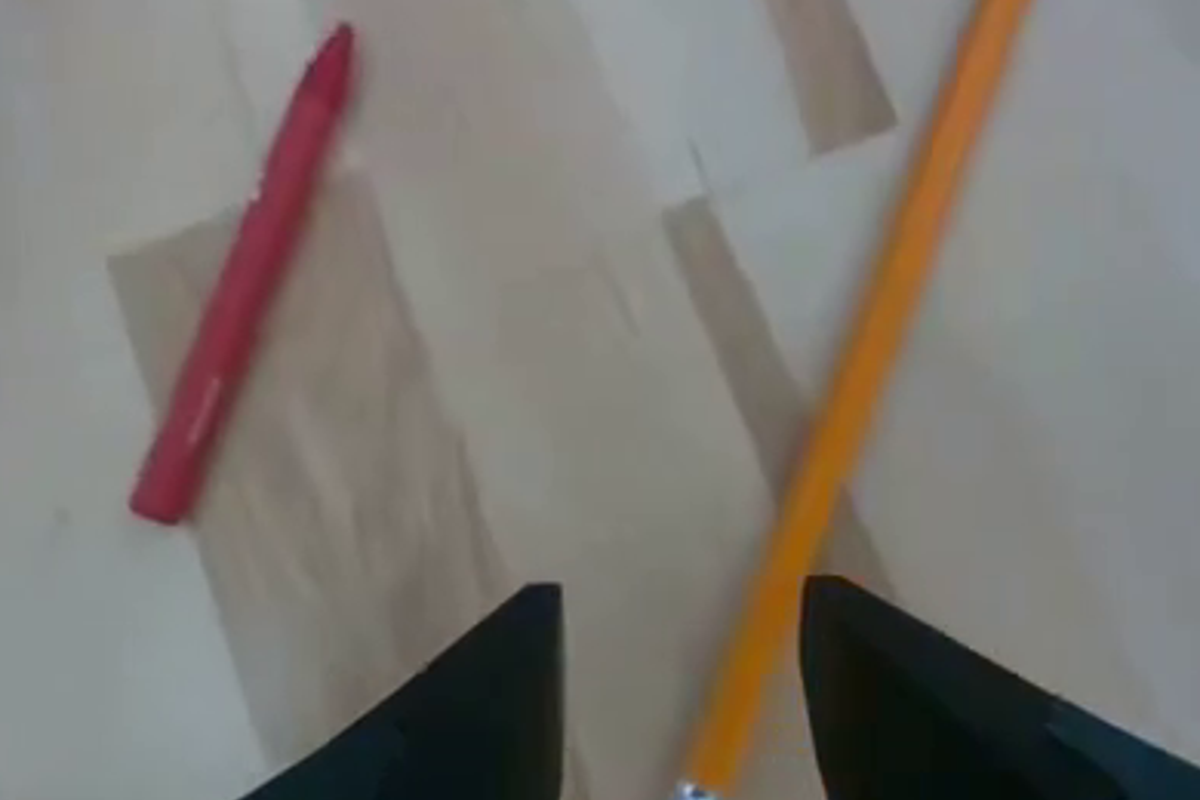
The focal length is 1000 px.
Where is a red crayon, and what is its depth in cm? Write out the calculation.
Pixel: (241, 281)
Edges: (154, 522), (349, 27)
Apparent size = √((349 - 154)² + (522 - 27)²) = 532 px
Real size ≈ 8.5 cm
Distance = focal length · real size / apparent size = 1000 · 8.5 / 532 = 16.0 cm
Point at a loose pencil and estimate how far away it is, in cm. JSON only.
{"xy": [860, 410], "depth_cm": 15.1}
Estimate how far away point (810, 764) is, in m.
0.15
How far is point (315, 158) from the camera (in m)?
0.16
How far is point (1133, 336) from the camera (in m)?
0.16
